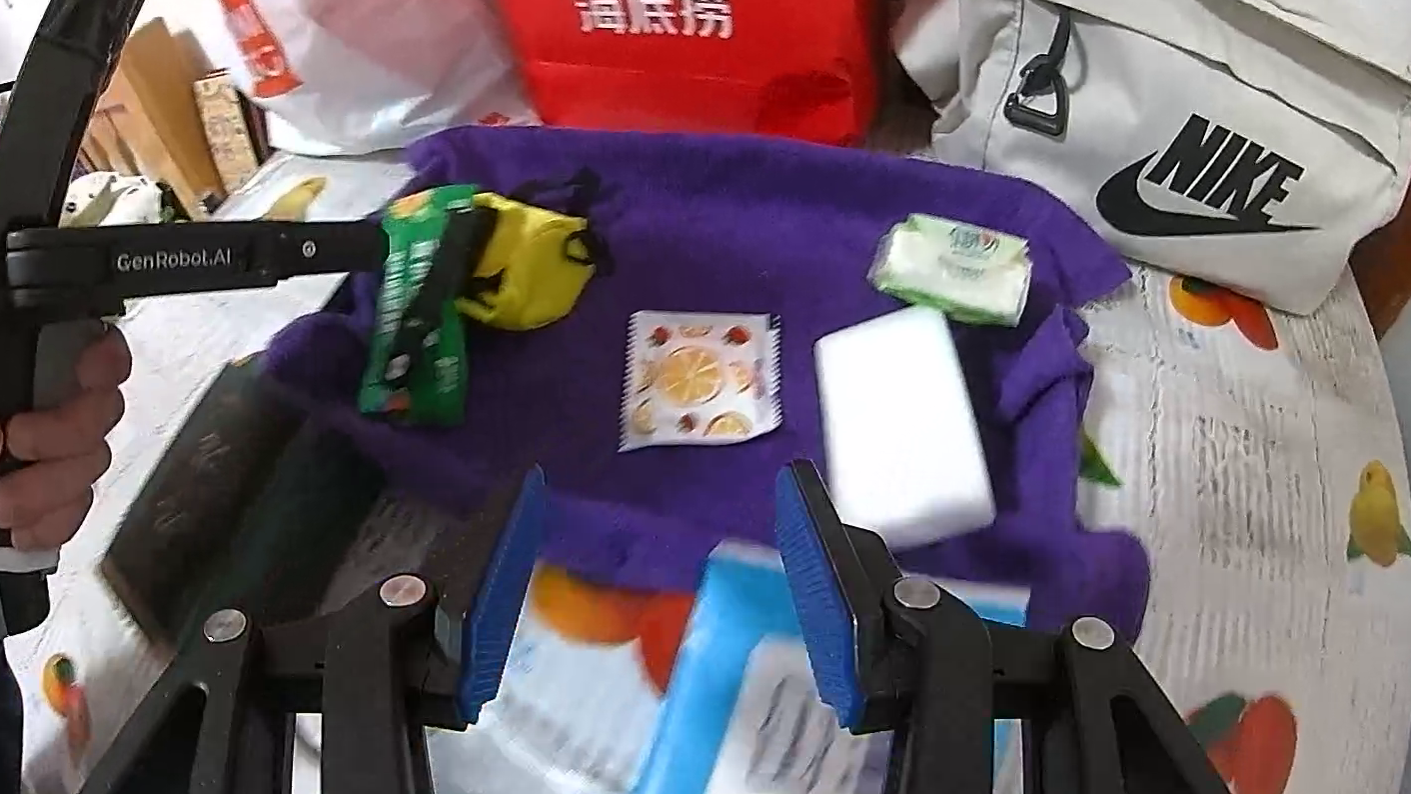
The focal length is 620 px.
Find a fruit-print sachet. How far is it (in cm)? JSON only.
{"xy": [698, 383], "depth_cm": 24.7}
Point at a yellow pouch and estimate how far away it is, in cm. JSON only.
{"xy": [538, 268], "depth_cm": 27.5}
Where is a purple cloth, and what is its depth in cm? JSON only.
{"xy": [747, 238], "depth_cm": 30.5}
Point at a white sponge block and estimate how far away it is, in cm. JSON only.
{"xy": [907, 418], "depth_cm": 18.4}
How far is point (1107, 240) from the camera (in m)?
0.256
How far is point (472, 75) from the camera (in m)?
0.391
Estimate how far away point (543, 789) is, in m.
0.158
